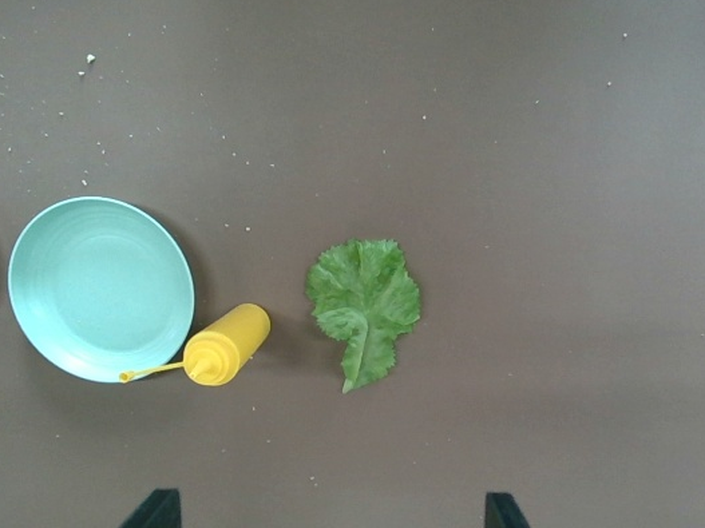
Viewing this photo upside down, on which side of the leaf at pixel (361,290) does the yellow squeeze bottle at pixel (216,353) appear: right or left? Right.
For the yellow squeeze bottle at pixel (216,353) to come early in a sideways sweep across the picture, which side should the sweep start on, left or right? Left.
